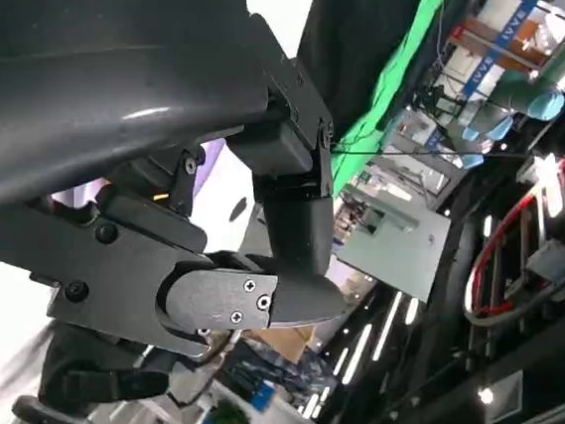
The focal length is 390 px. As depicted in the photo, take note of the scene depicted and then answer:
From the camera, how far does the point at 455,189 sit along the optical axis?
5188 millimetres

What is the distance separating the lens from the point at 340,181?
1052 millimetres

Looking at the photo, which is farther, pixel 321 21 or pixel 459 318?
pixel 459 318

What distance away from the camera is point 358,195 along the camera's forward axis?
4.885ft

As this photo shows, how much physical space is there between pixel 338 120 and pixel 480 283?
357.0 cm

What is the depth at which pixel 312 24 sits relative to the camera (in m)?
0.70

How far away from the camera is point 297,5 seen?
18.82 inches

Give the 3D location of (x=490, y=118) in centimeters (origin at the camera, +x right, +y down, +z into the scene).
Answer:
(60.0, -27.1, 114.3)

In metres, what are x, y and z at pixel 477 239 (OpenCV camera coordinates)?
(2.190, 0.316, 4.429)

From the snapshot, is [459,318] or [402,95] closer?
[402,95]

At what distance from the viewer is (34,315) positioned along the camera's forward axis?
0.33 meters

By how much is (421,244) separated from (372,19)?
0.95 m

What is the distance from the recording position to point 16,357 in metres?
0.34

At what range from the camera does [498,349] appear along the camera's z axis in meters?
2.90

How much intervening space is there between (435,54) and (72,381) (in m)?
1.04

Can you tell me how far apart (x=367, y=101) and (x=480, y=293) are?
3531 millimetres

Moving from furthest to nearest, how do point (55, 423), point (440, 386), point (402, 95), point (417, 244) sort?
1. point (440, 386)
2. point (417, 244)
3. point (402, 95)
4. point (55, 423)

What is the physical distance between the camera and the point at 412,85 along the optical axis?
104.0 centimetres

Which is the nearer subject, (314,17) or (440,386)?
(314,17)

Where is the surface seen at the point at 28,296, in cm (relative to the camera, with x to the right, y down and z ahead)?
(-20.5, 6.8, 30.6)

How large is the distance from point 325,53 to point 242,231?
41.7cm

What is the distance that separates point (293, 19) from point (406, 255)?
1.12 m

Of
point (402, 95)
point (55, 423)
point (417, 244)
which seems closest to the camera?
point (55, 423)
